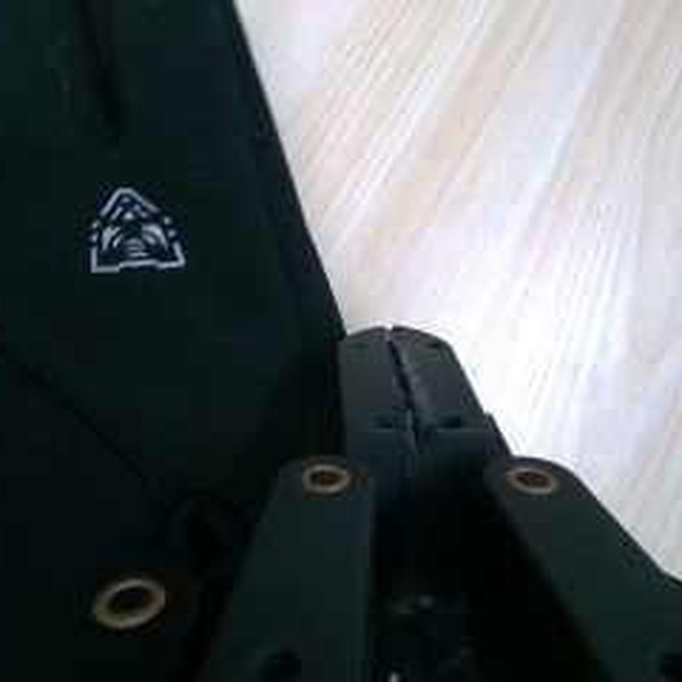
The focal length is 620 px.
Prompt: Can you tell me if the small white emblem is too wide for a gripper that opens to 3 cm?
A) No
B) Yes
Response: A) No

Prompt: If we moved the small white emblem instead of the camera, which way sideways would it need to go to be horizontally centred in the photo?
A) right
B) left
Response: A) right

